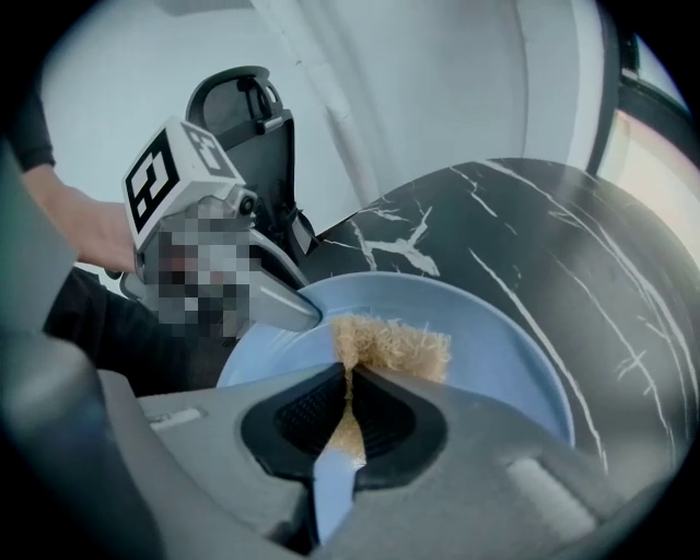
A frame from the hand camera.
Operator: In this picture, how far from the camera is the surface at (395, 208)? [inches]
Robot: ~7.8 in
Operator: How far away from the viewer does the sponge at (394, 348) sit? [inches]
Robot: ~4.2 in
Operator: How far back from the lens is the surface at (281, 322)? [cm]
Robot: ~11.9 cm
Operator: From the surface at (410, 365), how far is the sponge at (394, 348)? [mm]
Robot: ~16 mm
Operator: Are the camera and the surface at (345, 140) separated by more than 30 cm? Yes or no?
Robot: Yes
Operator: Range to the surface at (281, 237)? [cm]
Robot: ~59.7 cm
